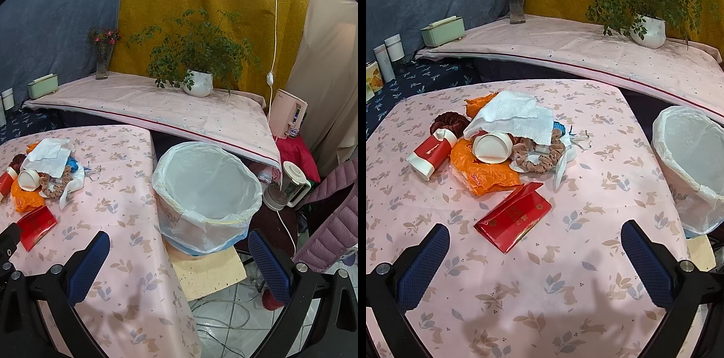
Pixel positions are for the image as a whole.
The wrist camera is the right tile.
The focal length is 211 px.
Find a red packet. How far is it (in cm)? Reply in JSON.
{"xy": [514, 222], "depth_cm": 25.9}
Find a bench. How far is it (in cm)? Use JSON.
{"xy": [499, 298], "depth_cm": 20.0}
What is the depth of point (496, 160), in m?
0.306
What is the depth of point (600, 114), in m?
0.419
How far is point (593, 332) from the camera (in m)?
0.164
